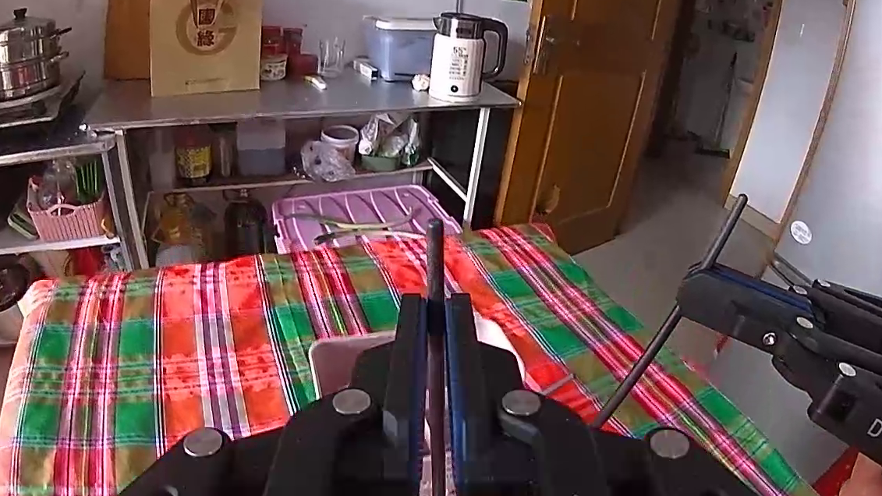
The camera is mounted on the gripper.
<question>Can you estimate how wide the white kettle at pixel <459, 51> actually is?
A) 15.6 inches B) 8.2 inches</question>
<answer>B)</answer>
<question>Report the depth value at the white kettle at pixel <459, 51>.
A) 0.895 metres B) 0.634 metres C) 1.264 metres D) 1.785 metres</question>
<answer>C)</answer>
